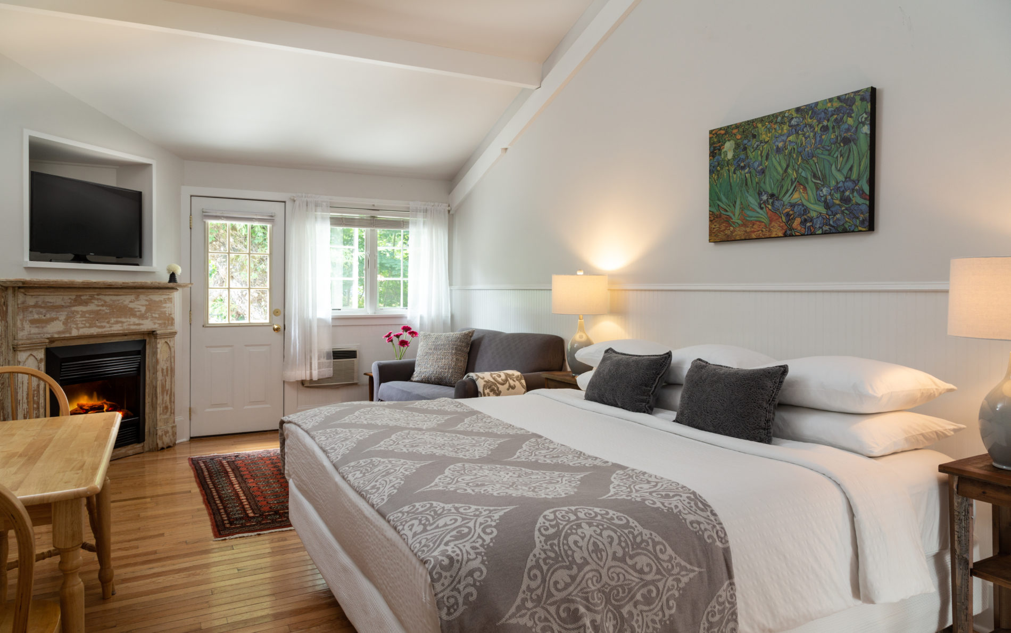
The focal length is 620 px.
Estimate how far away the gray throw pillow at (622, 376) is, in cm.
268.0
